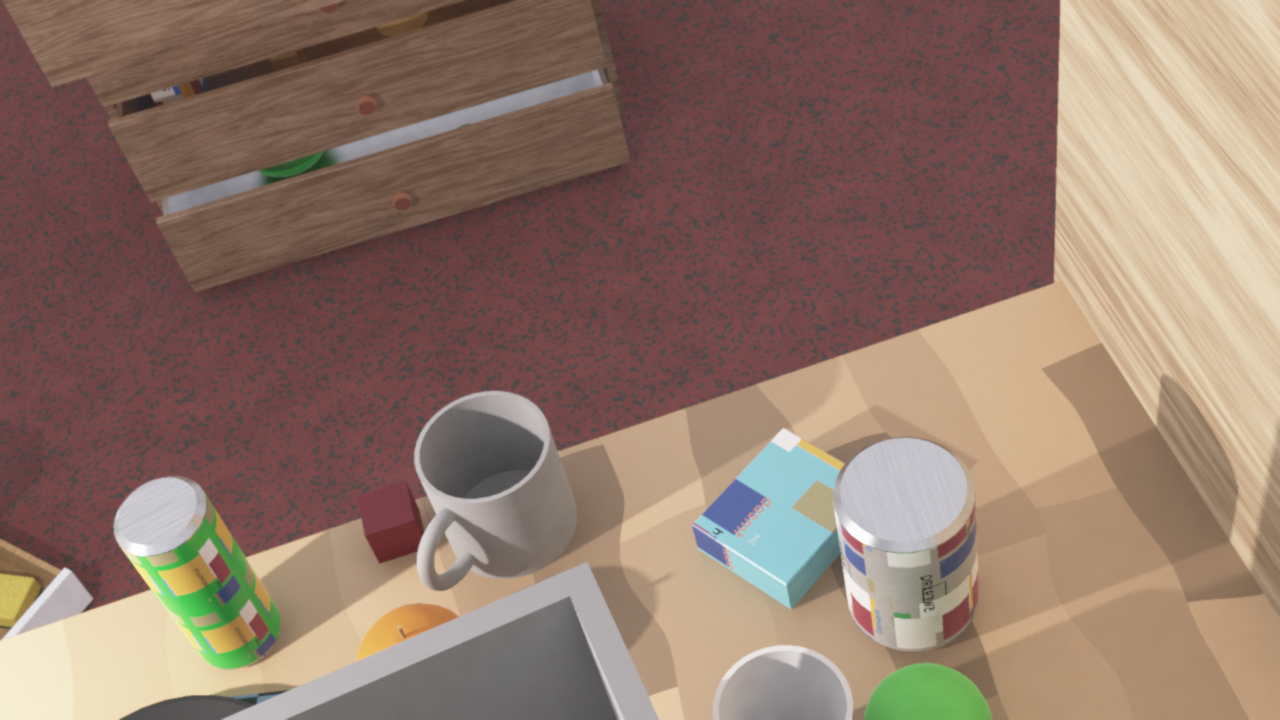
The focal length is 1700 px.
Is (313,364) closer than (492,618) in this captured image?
No

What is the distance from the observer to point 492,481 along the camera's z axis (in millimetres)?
1076

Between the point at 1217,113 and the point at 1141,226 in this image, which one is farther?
the point at 1141,226

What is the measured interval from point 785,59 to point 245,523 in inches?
42.42

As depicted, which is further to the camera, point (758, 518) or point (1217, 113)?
point (758, 518)

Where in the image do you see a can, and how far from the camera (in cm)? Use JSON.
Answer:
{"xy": [908, 542], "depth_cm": 87.1}

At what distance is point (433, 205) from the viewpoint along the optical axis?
8.144 feet

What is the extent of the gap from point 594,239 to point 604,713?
1.649 m

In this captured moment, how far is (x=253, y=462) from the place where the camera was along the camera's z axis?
2.286 meters

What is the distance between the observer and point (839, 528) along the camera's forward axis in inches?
35.50

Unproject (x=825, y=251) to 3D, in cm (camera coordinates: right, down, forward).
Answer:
(25.6, -15.0, 235.3)

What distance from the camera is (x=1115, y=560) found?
969 millimetres

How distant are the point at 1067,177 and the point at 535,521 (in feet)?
1.252

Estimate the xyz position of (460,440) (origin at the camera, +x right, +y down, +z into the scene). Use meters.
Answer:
(-0.110, 0.049, 1.041)

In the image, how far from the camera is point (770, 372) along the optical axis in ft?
7.327

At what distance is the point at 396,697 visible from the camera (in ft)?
2.483

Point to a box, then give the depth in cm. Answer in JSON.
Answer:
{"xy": [776, 519], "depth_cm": 99.3}

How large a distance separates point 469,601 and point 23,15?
4.109 feet

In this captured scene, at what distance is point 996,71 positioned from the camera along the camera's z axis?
8.277 feet
